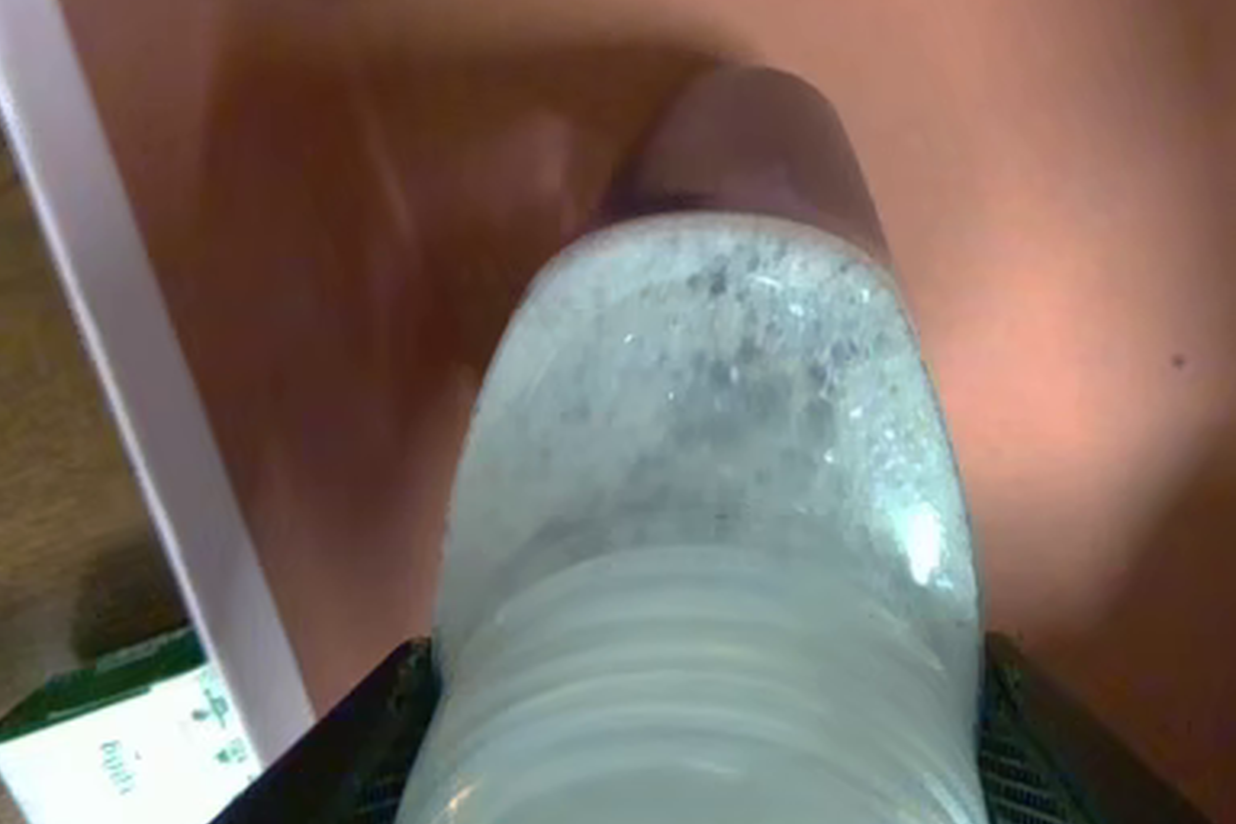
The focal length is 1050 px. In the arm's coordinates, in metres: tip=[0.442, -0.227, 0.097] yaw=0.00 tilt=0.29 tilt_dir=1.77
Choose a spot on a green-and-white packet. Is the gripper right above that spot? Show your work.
Green-and-white packet: pixel (120, 758)
Going straight down, the gripper lands at: (750, 410)
Offset right in the image: about -0.112 m
Offset up in the image: about -0.061 m
Image right, in the arm's axes = (cos(yaw), sin(yaw)) = (cos(0.00), sin(0.00)) = (1.000, 0.000)
Image up, in the arm's axes = (-sin(yaw), cos(yaw)) = (0.000, 1.000)
Move = offset right * image right + offset up * image up = -0.112 * (1.000, 0.000) + (-0.061) * (0.000, 1.000) = (-0.112, -0.061) m
Target = tip + move = (0.442, -0.227) + (-0.112, -0.061) = (0.330, -0.288) m
Distance to move = sqrt((-0.112)^2 + (-0.061)^2) = 0.128 m
Lined up (within 0.02 m)? 0.128 >= 0.02, so no
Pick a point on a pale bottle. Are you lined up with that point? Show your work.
Pale bottle: pixel (700, 484)
Going straight down, the gripper lands at: (750, 410)
Offset right in the image: about 0.000 m
Offset up in the image: about 0.023 m (measured in the arm's xy plane; from this camera angle, the point appears below the landing spot)
Image right, in the arm's axes = (cos(yaw), sin(yaw)) = (cos(0.00), sin(0.00)) = (1.000, 0.000)
Image up, in the arm's axes = (-sin(yaw), cos(yaw)) = (0.000, 1.000)
Move = offset right * image right + offset up * image up = 0.000 * (1.000, 0.000) + 0.023 * (0.000, 1.000) = (0.000, 0.023) m
Target = tip + move = (0.442, -0.227) + (0.000, 0.023) = (0.442, -0.204) m
Distance to move = sqrt(0.000^2 + 0.023^2) = 0.023 m
Lined up (within 0.02 m)? 0.023 >= 0.02, so no
